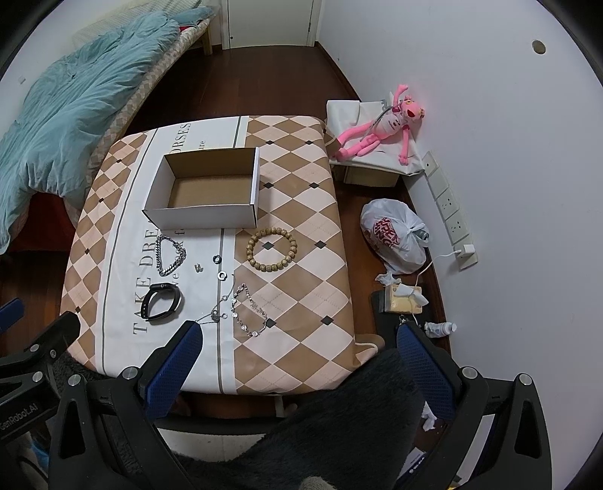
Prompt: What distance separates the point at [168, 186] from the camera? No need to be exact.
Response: About 0.37 metres.

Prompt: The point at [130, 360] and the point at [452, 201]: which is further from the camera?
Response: The point at [452, 201].

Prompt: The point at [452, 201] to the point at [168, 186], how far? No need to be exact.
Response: About 0.81 metres.

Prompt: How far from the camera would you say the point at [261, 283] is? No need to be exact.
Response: About 0.35 metres.

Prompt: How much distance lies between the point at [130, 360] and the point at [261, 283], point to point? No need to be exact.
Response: About 0.26 metres.

